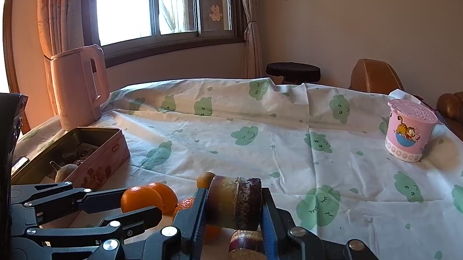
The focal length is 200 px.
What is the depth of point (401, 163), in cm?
23.6
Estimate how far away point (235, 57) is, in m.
2.132
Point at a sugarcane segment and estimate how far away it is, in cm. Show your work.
Pixel: (234, 201)
Edges: (206, 201), (261, 204)
Size in pixels = sqrt((261 - 206)^2 + (204 - 201)^2) = 55 px
True size ≈ 3.0 cm
Depth = focal length * true size / size in pixels = 200 * 3.0 / 55 = 10.9 cm
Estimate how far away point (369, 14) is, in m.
1.459
